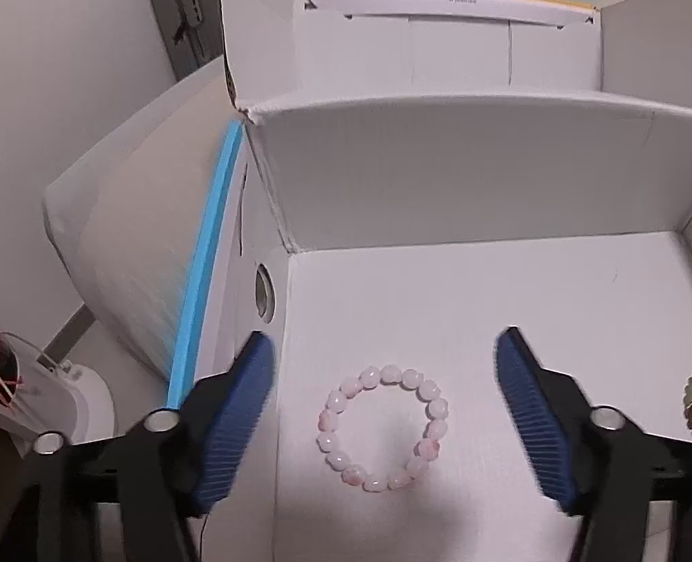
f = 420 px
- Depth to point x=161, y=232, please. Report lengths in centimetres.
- 32.9 centimetres.
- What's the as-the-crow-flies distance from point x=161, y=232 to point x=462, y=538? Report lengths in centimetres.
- 31.3 centimetres.
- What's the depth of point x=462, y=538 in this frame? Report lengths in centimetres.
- 19.0 centimetres.
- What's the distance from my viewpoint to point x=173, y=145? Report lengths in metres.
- 0.378 metres.
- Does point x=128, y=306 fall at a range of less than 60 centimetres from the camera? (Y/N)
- Y.
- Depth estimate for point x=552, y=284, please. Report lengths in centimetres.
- 26.4 centimetres.
